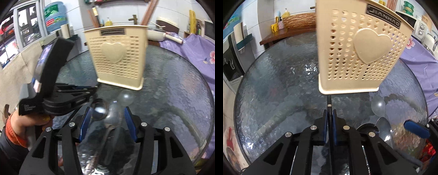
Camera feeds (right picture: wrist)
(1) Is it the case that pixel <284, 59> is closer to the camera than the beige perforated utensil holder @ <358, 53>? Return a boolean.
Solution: false
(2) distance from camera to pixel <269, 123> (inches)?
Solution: 4.3 in
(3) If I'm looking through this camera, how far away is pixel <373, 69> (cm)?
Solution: 11.5 cm
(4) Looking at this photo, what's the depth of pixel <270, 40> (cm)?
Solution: 45.8 cm
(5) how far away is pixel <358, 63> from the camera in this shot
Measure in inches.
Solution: 4.1 in
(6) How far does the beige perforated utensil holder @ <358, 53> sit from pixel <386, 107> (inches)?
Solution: 5.2 in
